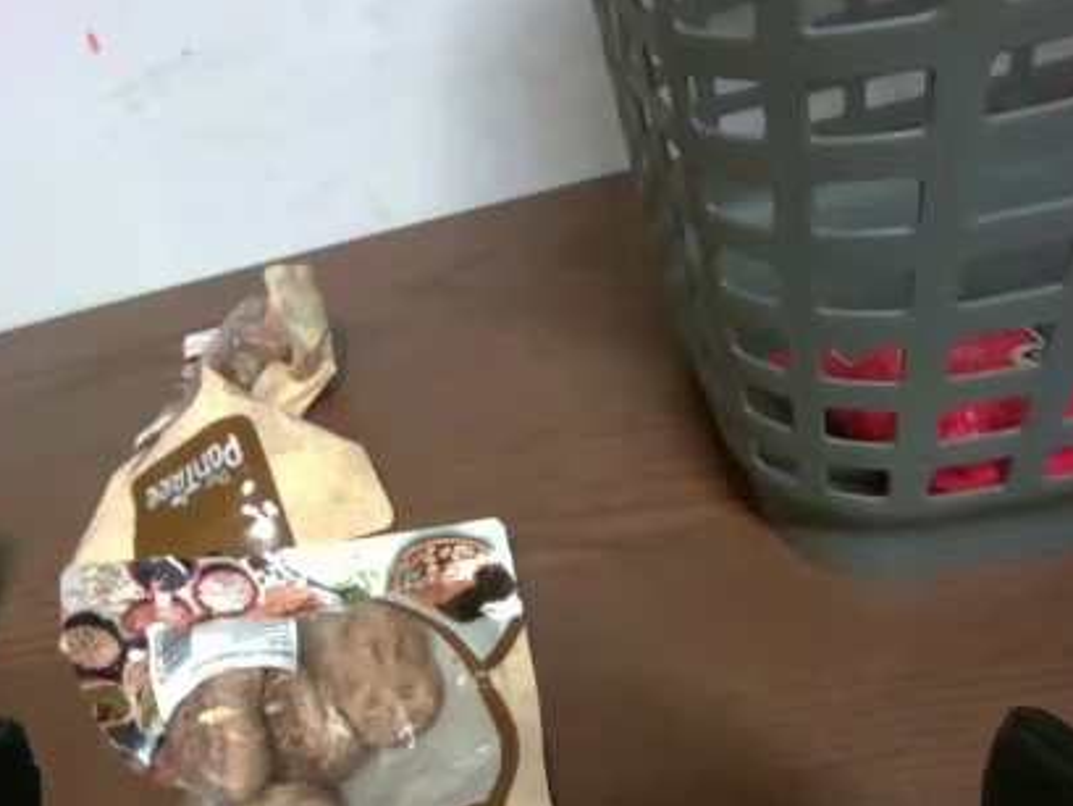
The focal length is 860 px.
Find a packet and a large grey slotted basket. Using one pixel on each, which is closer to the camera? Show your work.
Packet: pixel (308, 676), depth ≈ 25.8 cm
Large grey slotted basket: pixel (943, 166), depth ≈ 17.2 cm
Comparison: 17.2 < 25.8
Answer: large grey slotted basket
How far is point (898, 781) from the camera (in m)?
0.235
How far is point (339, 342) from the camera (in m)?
0.508
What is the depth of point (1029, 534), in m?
0.276
